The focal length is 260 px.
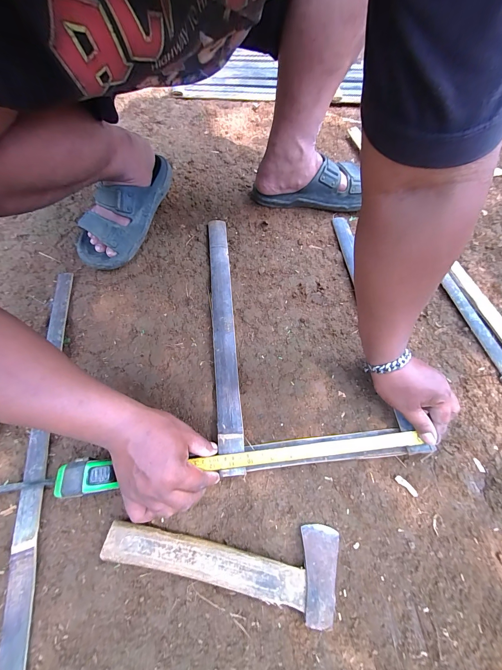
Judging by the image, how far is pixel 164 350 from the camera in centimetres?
42.4

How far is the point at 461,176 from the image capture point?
0.186 metres

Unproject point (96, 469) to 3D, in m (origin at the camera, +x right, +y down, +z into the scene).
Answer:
(-0.178, 0.155, 0.295)

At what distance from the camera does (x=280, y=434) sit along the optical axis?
376 millimetres

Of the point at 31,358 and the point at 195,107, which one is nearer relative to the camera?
the point at 31,358

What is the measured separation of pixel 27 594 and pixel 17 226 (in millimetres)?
619

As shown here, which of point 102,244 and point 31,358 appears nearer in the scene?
point 31,358

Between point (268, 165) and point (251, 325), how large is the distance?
32.8cm

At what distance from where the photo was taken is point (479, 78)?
14.4 cm

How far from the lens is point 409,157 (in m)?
0.184

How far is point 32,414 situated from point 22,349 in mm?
62

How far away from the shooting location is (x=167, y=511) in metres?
0.293

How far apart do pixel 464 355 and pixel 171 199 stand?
2.144 ft

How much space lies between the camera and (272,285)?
0.488 metres

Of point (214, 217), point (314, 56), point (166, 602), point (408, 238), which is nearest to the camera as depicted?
point (408, 238)

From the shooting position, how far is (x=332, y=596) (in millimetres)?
286

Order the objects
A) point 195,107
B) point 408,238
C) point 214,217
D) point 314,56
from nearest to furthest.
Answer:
1. point 408,238
2. point 314,56
3. point 214,217
4. point 195,107

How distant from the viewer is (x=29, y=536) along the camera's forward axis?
1.002 feet

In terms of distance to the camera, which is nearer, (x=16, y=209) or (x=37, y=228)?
(x=16, y=209)

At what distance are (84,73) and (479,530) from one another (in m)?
0.606

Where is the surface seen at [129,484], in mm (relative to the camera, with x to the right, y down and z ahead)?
(-131, 162, 278)

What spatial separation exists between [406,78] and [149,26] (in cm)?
17.6

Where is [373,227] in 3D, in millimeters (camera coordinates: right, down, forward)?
(117, -103, 245)
